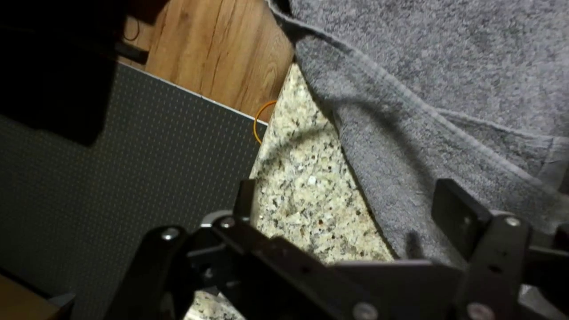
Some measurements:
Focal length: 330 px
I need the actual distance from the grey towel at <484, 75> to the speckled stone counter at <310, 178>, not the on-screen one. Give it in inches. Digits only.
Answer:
8
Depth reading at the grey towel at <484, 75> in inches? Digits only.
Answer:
12
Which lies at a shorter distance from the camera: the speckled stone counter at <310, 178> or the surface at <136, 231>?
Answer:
speckled stone counter at <310, 178>
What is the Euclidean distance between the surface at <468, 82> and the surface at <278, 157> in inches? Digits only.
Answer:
8
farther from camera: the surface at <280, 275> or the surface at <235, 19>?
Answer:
surface at <235, 19>
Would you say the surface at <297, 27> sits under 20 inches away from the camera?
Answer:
Yes.
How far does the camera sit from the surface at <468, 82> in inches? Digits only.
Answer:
12
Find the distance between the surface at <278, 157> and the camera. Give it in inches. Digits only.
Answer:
14
